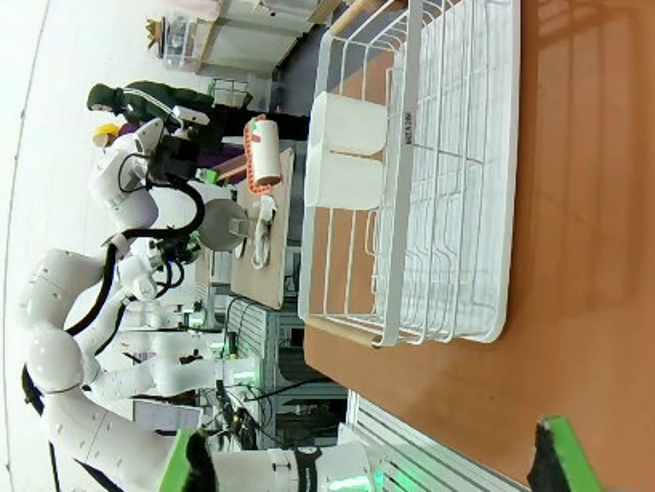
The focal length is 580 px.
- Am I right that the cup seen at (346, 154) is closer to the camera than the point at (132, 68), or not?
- yes
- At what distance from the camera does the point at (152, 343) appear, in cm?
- 246 centimetres
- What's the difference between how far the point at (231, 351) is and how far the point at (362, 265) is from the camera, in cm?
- 141 centimetres
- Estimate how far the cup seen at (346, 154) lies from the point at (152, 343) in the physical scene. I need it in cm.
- 196 centimetres
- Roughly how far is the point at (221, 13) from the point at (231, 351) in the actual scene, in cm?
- 179 centimetres
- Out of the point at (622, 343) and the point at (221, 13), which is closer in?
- the point at (622, 343)
